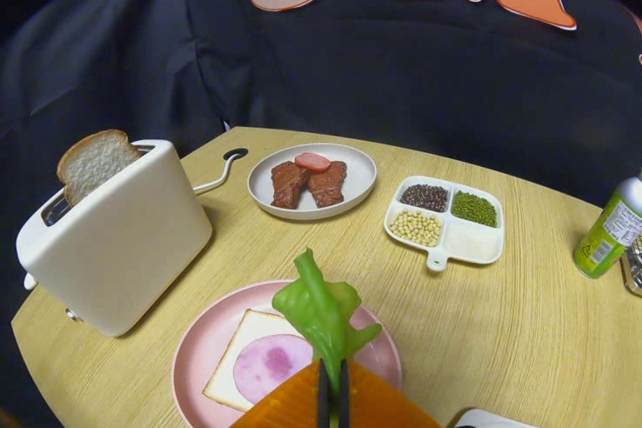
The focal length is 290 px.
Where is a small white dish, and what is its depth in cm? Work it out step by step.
Location: (359, 180)
Opposite edges: (248, 187), (375, 176)
Span in the image = sqrt((375 - 248)^2 + (187 - 176)^2) = 127 px
Physical span ≈ 20.7 cm
Distance from the camera = focal length * physical span / span in the image = 290 * 20.7 / 127 = 47.3 cm
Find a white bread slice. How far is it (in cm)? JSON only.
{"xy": [104, 151], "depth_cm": 20.2}
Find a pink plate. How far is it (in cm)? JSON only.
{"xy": [209, 415], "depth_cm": 19.2}
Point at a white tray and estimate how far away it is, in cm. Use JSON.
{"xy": [456, 225], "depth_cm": 35.3}
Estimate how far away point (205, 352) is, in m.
0.241
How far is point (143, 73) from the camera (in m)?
0.616
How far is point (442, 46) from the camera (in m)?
0.401
